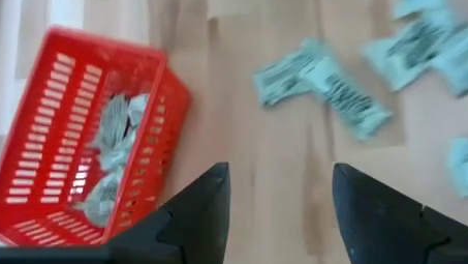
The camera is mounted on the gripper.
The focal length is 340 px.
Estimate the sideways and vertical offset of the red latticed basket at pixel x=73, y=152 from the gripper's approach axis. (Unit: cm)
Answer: Left 15.9 cm; down 6.5 cm
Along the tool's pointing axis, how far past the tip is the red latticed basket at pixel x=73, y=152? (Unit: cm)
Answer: 15.3 cm
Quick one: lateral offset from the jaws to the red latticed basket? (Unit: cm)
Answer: Left 15.9 cm
